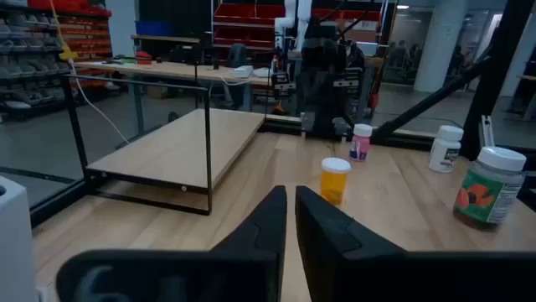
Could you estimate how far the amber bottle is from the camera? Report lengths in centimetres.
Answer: 41.5 centimetres
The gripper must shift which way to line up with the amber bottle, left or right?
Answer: right
